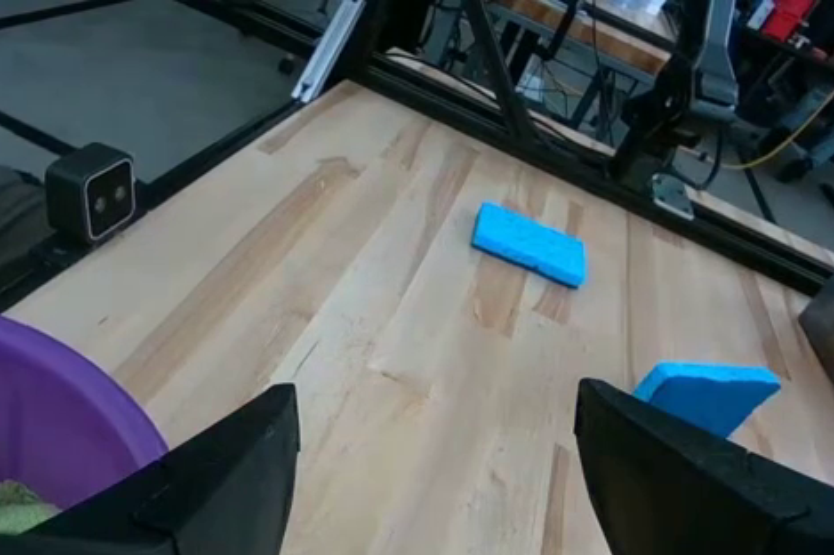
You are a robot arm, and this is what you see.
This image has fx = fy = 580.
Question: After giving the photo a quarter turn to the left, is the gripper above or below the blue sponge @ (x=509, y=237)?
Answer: Below.

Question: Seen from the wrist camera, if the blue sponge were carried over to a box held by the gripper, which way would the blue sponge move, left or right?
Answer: Left.

